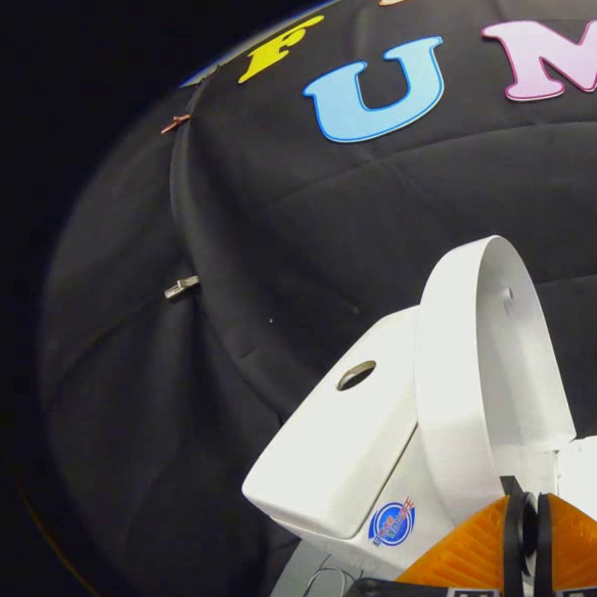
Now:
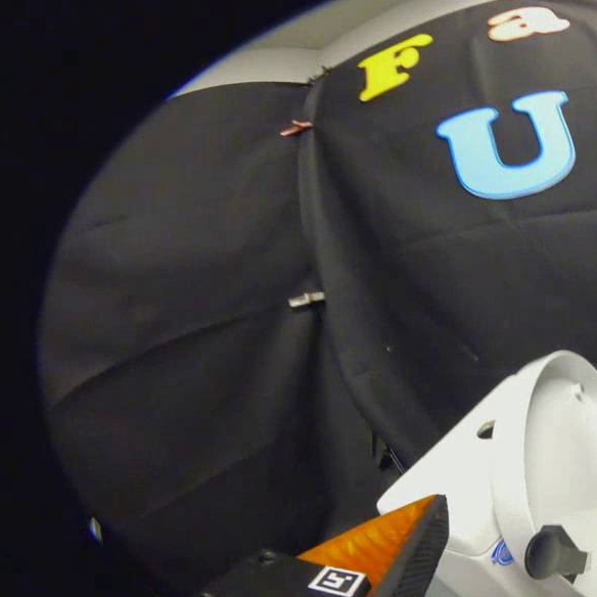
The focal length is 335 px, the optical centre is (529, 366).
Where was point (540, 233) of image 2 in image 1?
[405, 167]
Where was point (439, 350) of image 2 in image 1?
[317, 311]
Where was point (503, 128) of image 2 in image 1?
[371, 76]
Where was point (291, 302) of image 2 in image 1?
[167, 293]
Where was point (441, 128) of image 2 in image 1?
[308, 88]
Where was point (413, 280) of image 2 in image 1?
[280, 242]
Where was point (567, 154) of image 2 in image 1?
[436, 89]
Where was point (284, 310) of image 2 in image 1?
[161, 304]
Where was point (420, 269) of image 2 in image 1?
[286, 228]
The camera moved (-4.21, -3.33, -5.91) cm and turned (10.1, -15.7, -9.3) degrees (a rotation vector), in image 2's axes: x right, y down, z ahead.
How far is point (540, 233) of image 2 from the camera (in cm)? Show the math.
Same point in image 1: (405, 167)
Lens distortion: too large to triangulate
Estimated depth ≈ 67.5 cm
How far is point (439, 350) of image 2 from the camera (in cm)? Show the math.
Same point in image 1: (317, 311)
Lens distortion: too large to triangulate
Estimated depth ≈ 86.0 cm
